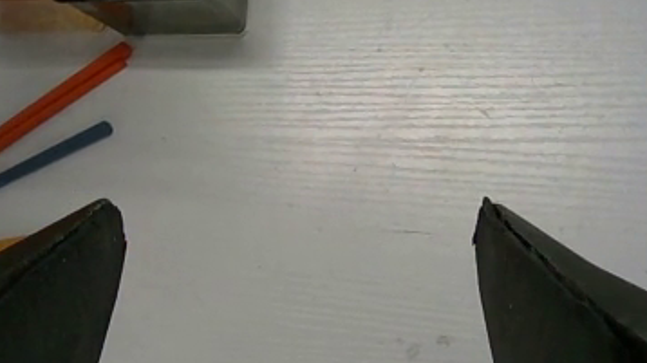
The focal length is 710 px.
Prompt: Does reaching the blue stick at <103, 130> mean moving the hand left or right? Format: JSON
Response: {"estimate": "left"}

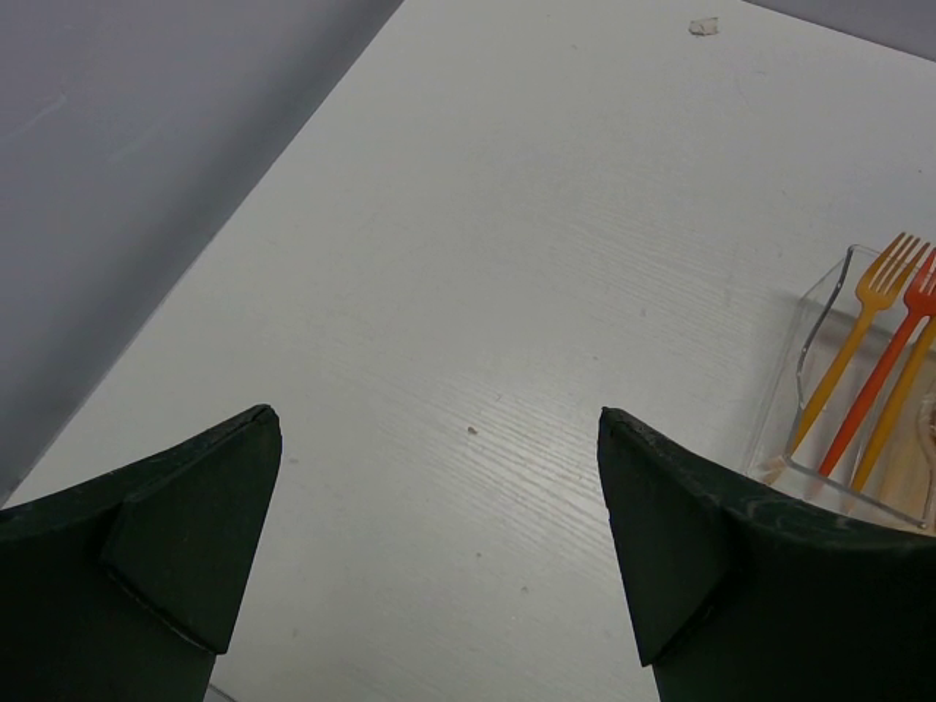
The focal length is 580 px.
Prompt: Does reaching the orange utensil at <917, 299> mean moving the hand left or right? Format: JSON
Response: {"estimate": "right"}

